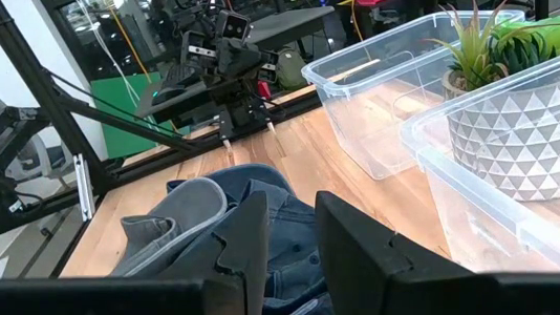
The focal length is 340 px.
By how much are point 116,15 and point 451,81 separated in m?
3.767

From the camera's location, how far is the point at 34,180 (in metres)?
2.514

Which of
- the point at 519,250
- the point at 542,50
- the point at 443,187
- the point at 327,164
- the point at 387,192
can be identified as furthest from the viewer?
the point at 327,164

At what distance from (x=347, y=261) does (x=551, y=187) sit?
34.8 cm

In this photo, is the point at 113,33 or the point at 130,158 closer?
the point at 130,158

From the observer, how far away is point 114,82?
11.595 ft

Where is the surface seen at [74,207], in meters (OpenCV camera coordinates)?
(-0.485, 0.118, 0.781)

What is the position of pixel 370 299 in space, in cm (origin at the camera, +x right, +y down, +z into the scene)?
(1.8, 2.8, 6.8)

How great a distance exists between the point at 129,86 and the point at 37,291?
3.891 metres

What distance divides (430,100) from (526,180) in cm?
14.2

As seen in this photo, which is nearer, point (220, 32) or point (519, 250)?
point (519, 250)

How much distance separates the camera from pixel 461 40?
1.122ft

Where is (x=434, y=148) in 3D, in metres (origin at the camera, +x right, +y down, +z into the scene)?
(0.098, -0.006, 0.220)

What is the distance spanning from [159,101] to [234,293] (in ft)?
3.897

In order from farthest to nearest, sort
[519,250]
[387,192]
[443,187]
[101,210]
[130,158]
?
1. [130,158]
2. [101,210]
3. [387,192]
4. [443,187]
5. [519,250]

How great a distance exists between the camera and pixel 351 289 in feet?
0.255

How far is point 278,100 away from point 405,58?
1.459ft

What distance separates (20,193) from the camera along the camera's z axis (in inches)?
30.58

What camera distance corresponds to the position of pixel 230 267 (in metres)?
0.060

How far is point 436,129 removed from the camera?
262 mm

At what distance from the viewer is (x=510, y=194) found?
0.351 m

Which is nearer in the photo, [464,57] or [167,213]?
[464,57]

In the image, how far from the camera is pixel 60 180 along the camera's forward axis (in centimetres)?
257.0
